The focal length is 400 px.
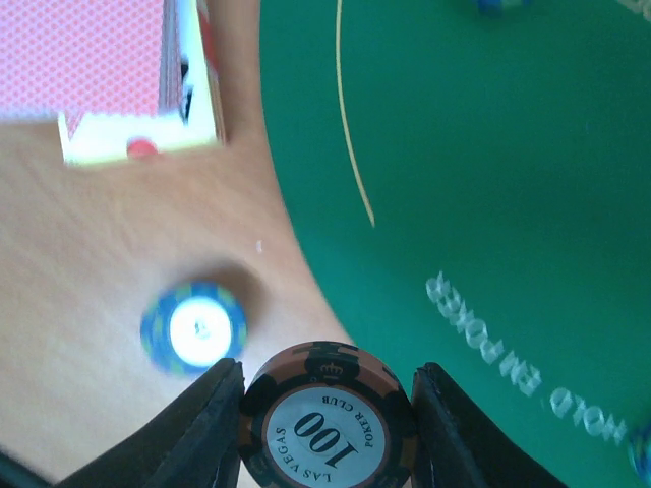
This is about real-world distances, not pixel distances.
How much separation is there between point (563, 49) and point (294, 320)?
17.4cm

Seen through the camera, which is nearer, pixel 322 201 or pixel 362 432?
pixel 362 432

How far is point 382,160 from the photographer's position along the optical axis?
0.596 feet

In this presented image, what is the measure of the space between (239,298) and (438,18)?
157 millimetres

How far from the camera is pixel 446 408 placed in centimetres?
6.8

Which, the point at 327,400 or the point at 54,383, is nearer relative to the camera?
the point at 327,400

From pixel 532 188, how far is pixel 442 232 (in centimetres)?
4.6

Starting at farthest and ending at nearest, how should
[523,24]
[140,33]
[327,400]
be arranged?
[523,24] > [140,33] > [327,400]

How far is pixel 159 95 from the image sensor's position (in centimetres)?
15.0

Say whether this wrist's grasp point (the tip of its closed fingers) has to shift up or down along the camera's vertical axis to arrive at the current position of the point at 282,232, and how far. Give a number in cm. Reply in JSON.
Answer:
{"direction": "up", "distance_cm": 3.9}

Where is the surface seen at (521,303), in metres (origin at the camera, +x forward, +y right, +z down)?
(0.185, 0.091, 0.028)

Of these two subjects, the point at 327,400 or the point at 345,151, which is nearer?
the point at 327,400

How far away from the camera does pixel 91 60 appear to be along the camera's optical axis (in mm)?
149

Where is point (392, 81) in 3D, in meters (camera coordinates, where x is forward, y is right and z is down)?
(0.179, 0.030, -0.073)

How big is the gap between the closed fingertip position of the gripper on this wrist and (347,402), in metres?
0.016

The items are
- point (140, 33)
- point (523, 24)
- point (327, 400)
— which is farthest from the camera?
point (523, 24)

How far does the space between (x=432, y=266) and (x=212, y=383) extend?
0.435 feet

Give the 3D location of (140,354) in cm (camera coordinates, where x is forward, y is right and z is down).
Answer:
(19.0, -8.9, 5.3)

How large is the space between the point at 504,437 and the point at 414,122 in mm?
148

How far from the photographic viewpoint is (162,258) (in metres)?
0.187

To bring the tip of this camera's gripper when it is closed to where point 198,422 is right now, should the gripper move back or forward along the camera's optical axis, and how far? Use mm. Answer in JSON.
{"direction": "back", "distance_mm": 35}

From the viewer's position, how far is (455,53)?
0.178 meters

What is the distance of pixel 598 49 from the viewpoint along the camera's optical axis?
177 millimetres

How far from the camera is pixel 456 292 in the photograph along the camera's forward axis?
185 mm

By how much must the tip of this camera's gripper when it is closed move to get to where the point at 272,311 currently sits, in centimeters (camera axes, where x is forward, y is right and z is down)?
(9.3, -2.7, -0.2)

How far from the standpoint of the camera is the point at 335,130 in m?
0.181

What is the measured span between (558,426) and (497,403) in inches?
1.25
